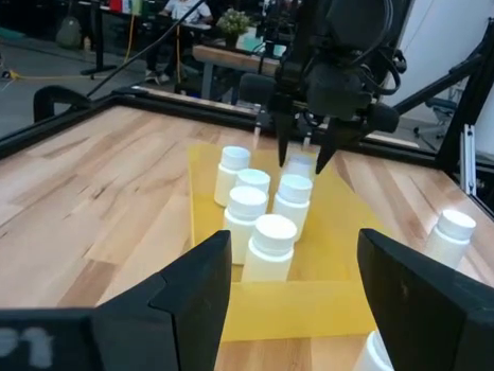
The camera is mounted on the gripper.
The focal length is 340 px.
**Question:** If a horizontal line swept up the image from its bottom edge, which would it touch first, the cap located at <235, 159> or the bottle located at <270, 242>?
Options: the bottle | the cap
**Answer:** the bottle

**Question:** Raising the minimum range of a depth filter until one of the bottle located at <270, 242> or the cap located at <235, 159> is dropped, which goes first?
Options: the bottle | the cap
**Answer:** the bottle

